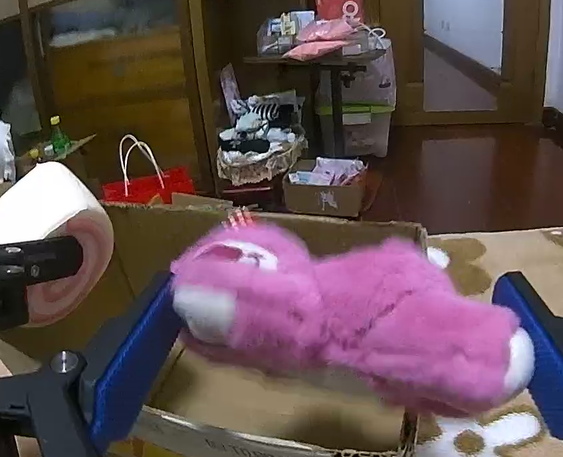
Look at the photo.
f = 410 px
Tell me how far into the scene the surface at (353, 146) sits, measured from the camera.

148.8 centimeters

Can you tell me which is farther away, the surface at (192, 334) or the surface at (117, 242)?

the surface at (117, 242)

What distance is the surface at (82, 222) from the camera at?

18.2 centimeters

